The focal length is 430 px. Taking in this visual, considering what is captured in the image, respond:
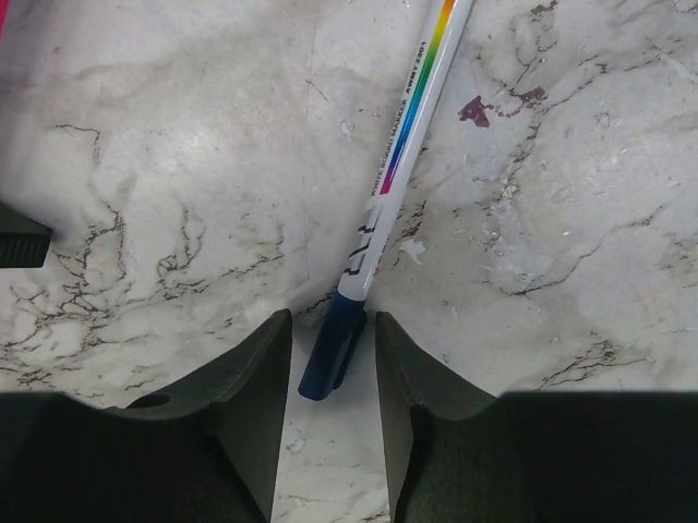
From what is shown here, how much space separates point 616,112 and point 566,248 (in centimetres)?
4.3

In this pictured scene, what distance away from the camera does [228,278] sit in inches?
5.91

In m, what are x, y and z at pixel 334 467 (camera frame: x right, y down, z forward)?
(-0.008, 0.084, 0.177)

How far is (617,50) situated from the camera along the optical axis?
0.120m

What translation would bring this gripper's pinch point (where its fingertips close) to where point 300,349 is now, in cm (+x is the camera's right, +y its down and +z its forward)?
(-1.3, 1.2, 0.9)

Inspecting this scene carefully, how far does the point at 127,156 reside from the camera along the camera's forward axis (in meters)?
0.137

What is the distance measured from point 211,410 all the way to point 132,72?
0.365 feet

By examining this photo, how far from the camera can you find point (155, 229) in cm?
14.5

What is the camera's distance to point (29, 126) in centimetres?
13.6

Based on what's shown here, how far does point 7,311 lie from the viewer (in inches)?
6.28

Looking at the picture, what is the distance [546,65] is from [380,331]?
9.1 cm

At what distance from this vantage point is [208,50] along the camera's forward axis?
0.125 m

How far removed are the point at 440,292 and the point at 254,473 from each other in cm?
8.3

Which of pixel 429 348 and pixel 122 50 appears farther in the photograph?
pixel 429 348

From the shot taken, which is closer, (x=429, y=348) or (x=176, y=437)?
(x=176, y=437)

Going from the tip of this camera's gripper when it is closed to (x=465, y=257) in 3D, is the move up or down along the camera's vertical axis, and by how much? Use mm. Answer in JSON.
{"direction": "up", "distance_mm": 22}

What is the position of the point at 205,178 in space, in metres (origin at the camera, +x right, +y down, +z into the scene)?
(-0.048, -0.029, 0.138)

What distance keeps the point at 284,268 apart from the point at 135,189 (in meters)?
0.055

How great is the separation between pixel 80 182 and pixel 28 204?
0.070 feet

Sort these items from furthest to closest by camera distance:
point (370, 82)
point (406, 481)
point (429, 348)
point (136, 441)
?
point (429, 348) → point (370, 82) → point (406, 481) → point (136, 441)

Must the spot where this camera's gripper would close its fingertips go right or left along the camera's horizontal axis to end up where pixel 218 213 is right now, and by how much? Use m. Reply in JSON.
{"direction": "left", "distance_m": 0.038}

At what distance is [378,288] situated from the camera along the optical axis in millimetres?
148

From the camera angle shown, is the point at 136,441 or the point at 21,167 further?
the point at 21,167

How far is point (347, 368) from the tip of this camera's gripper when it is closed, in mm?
22

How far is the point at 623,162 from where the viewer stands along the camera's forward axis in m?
0.130

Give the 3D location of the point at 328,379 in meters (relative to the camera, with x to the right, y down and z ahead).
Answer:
(-0.008, 0.040, 0.152)

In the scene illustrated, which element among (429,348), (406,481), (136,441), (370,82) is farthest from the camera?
(429,348)
